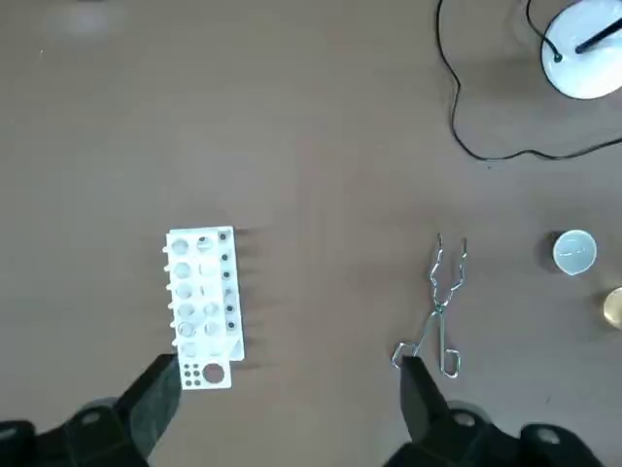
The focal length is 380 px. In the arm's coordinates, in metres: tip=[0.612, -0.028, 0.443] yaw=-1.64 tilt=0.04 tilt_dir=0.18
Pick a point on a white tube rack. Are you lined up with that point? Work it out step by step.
White tube rack: pixel (201, 305)
Spot straight below the gripper: (315, 246)
Gap right in the picture ≈ -0.154 m
Gap up in the picture ≈ -0.072 m
Picture right, in the arm's axes = (cos(yaw), sin(yaw)) = (cos(-1.64), sin(-1.64)) = (-0.069, -0.998)
Picture up, in the arm's axes = (-sin(yaw), cos(yaw)) = (0.998, -0.069)
Move = gap right · picture right + gap up · picture up = -0.154 · (-0.069, -0.998) + (-0.072) · (0.998, -0.069) = (-0.061, 0.159) m
Goal = tip + move = (0.612, -0.028) + (-0.061, 0.159) = (0.551, 0.131) m
Length of the move = √((-0.061)² + 0.159²) = 0.170 m
Lined up (within 0.02 m)? 0.170 ≥ 0.02, so no
